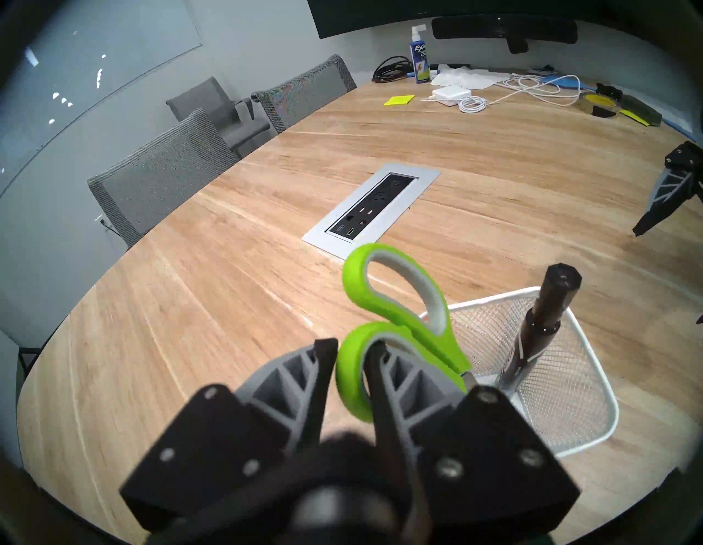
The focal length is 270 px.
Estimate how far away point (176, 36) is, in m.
1.59
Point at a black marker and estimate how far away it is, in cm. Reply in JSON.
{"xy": [560, 286], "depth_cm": 9.9}
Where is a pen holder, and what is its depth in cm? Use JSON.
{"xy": [565, 398], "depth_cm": 19.7}
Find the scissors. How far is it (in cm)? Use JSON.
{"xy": [430, 341], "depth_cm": 12.8}
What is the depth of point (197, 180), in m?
0.85
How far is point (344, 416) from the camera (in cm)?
24.3
